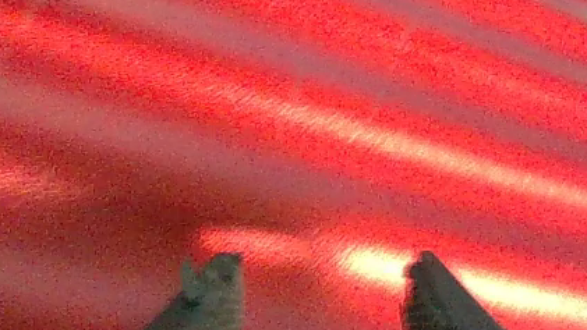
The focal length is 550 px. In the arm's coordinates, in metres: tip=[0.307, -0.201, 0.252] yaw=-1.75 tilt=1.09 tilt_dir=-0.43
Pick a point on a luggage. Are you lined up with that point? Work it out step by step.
Luggage: at (262, 39)
Spot straight below the gripper: (287, 301)
Offset right in the picture ≈ -0.010 m
Offset up in the picture ≈ 0.060 m
Picture right, in the arm's axes = (cos(yaw), sin(yaw)) = (cos(-1.75), sin(-1.75)) = (-0.178, -0.984)
Picture up, in the arm's axes = (-sin(yaw), cos(yaw)) = (0.984, -0.178)
Move = offset right * picture right + offset up * picture up = -0.010 * (-0.178, -0.984) + 0.060 * (0.984, -0.178) = (0.061, -0.001) m
New position = tip + move = (0.307, -0.201) + (0.061, -0.001) = (0.368, -0.202) m
Length of the move = sqrt(0.061^2 + (-0.001)^2) = 0.061 m
Lined up (within 0.02 m)? 0.061 >= 0.02, so no
